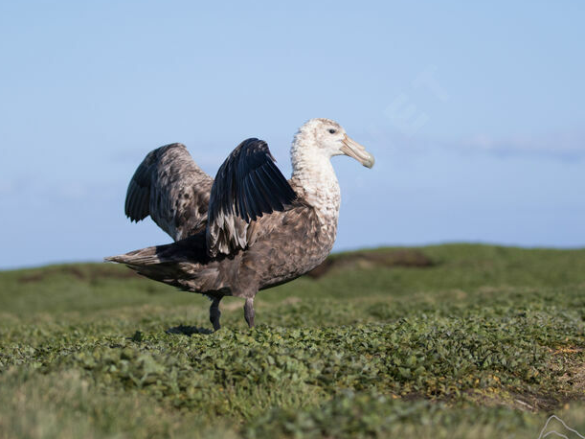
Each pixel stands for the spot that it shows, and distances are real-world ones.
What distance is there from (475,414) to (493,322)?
6.02 meters

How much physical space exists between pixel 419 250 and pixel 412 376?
103ft

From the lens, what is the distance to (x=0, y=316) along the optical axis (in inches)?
898

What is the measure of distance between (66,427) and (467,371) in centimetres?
508

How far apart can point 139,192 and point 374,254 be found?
82.4 feet

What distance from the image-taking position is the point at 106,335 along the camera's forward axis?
42.1 feet

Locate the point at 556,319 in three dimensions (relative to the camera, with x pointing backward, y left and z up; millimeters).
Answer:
(-13002, -4804, -1819)

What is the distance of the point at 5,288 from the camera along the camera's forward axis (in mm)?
33367

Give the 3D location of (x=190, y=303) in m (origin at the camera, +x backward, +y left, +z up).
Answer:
(-26.72, 3.82, -3.13)

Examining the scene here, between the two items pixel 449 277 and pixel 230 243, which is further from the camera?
pixel 449 277

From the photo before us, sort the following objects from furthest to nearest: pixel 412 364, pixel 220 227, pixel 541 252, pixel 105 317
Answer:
1. pixel 541 252
2. pixel 105 317
3. pixel 220 227
4. pixel 412 364

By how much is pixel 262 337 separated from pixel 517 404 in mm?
3325

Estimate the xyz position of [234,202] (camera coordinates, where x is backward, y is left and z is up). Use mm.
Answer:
(-9786, 797, 228)

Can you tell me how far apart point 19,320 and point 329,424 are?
17515 millimetres

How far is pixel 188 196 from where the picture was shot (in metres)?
12.0

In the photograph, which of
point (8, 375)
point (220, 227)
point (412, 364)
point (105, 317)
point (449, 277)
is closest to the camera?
point (8, 375)

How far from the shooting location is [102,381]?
725cm

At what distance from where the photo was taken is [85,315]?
21934mm

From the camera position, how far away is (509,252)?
40207 millimetres

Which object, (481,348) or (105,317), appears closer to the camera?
(481,348)

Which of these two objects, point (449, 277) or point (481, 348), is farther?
point (449, 277)

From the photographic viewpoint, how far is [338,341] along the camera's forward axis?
32.1 ft

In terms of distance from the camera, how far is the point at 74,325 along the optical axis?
1712 centimetres
